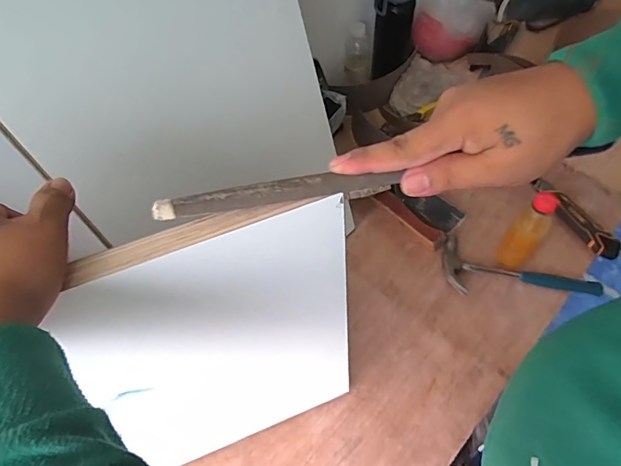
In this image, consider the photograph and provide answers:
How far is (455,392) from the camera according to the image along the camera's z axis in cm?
65.2

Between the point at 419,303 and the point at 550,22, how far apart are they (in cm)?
85.4

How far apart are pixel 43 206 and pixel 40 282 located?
0.174ft

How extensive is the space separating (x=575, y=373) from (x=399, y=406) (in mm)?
413

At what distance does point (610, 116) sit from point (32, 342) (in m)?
0.347

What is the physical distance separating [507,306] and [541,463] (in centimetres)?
49.8

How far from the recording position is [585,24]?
3.218 ft

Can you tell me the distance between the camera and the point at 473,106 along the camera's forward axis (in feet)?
0.842

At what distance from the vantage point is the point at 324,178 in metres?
0.279

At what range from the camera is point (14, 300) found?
0.218 meters

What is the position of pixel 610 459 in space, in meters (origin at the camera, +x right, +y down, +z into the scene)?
(0.147, 0.111, 0.209)

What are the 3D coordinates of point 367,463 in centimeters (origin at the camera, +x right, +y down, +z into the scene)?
(8.1, 32.8, 60.9)

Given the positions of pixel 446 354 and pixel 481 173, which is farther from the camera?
pixel 446 354

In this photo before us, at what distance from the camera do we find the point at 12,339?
200 mm

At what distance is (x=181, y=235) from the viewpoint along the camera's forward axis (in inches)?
10.66

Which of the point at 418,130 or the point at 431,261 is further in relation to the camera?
the point at 431,261

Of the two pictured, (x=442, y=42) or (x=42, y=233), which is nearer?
(x=42, y=233)

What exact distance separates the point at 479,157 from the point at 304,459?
523 mm

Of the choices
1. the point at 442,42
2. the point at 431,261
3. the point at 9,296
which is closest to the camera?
the point at 9,296

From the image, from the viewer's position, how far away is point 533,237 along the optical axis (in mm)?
667

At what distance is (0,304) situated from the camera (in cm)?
21.2

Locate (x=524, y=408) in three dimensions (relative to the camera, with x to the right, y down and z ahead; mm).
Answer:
(151, 124, 301)

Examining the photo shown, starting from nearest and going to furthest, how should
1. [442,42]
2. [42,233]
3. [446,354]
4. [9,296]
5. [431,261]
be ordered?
[9,296] < [42,233] < [446,354] < [431,261] < [442,42]
